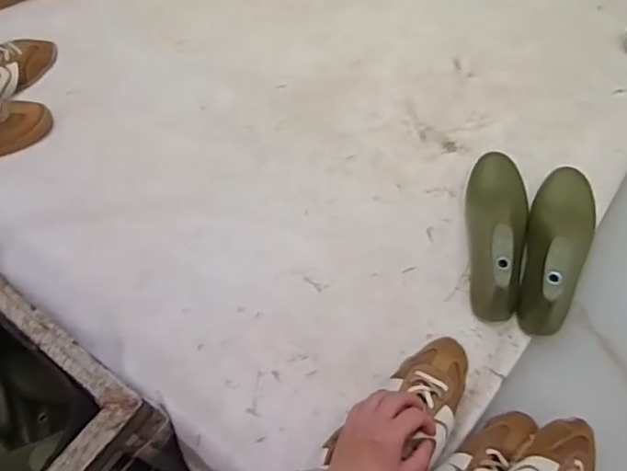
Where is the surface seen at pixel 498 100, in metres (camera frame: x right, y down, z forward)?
(0.287, -0.209, 0.862)

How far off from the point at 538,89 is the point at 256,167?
0.46 m

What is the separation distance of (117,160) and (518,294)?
2.107 ft

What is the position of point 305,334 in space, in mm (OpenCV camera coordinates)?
(-10, 126, 709)

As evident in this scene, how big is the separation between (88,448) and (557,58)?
87.2 cm

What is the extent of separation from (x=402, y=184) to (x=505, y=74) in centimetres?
26.2

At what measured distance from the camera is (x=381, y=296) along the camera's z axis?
72.8 centimetres

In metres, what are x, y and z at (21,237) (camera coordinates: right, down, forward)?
(-0.424, 0.003, 0.808)

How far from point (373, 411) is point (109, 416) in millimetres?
268

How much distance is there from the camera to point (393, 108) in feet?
2.86

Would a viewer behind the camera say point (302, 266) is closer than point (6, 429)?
Yes

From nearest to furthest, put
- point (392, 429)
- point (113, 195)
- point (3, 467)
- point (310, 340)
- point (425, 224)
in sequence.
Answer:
point (392, 429)
point (310, 340)
point (425, 224)
point (113, 195)
point (3, 467)

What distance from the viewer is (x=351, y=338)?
69.9 cm

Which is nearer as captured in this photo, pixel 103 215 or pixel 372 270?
pixel 372 270

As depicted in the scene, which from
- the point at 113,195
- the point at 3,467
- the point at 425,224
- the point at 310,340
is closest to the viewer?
the point at 310,340

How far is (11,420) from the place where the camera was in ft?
3.44

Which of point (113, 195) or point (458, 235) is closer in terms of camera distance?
point (458, 235)

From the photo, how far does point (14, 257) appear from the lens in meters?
0.78

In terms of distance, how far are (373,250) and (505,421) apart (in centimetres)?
27.3

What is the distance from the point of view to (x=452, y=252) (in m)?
0.75

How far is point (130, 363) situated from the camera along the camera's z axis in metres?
0.69

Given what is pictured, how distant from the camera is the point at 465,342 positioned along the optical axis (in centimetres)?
68.5

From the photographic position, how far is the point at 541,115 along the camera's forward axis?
0.84 m
